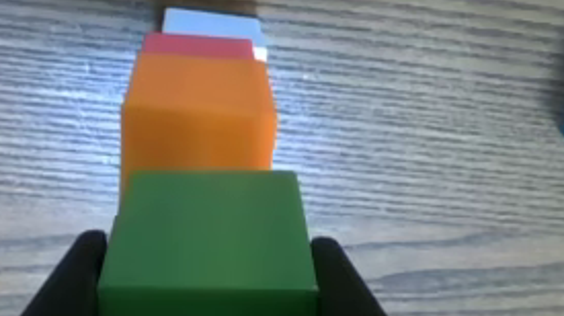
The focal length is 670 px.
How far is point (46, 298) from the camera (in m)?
0.080
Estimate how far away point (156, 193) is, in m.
0.098
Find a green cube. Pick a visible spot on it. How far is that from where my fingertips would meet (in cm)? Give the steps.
Where the fingertips would meet: pixel (206, 272), depth ~ 9.9 cm
Green cube: pixel (210, 278), depth ~ 8.2 cm
Ahead = object depth - fingertip depth = 8.2 - 9.9 = -1.7 cm
Right of the fingertips ~ 0.0 cm
Down from the fingertips ~ -0.5 cm
Total distance = sqrt(ahead**2 + right**2 + down**2) = sqrt((-1.7)**2 + 0.0**2 + (-0.5)**2) = 1.8 cm
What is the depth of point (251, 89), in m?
0.129
